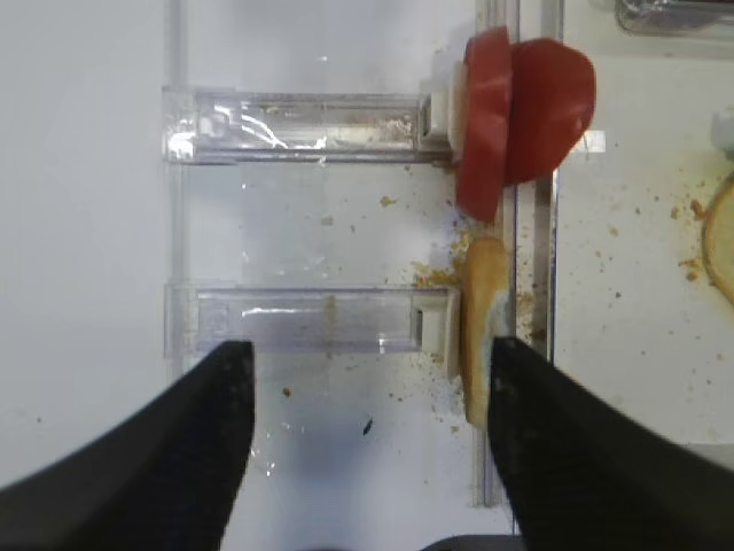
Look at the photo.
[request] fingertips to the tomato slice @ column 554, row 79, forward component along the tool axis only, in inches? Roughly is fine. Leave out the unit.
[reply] 5
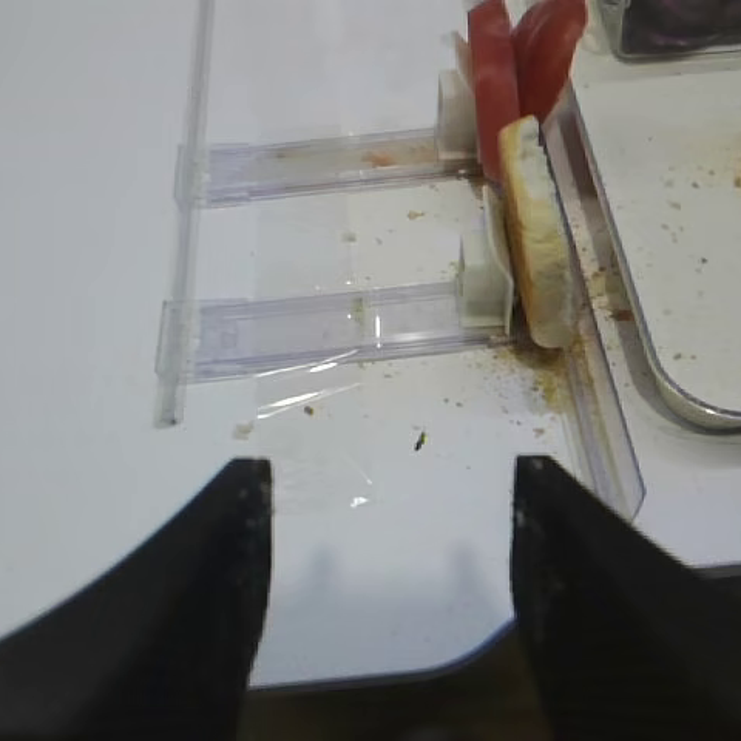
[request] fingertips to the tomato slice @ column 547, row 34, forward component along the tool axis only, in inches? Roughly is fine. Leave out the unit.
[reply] 10
